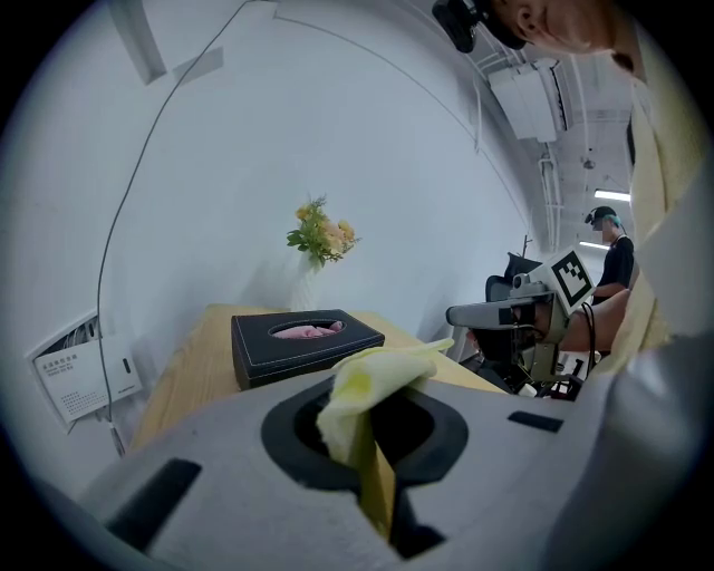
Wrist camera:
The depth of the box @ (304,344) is 7.5 in.
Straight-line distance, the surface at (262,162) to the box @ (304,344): 24.1 in.
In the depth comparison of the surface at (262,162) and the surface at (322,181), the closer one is the surface at (262,162).
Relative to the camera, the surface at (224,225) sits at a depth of 17.7 in.
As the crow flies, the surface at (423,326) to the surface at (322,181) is 39.1 in.
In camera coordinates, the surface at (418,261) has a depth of 35.2 in.
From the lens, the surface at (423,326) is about 41.2 in away.
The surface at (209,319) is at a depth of 13.2 in.
